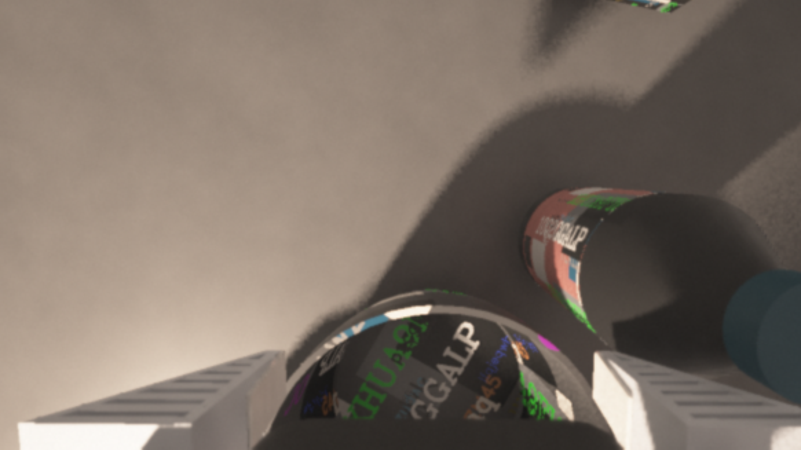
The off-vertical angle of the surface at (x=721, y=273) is 28°.
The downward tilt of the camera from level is 84°.
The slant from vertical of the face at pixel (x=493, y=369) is 90°.
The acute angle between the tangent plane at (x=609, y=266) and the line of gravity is 28°.
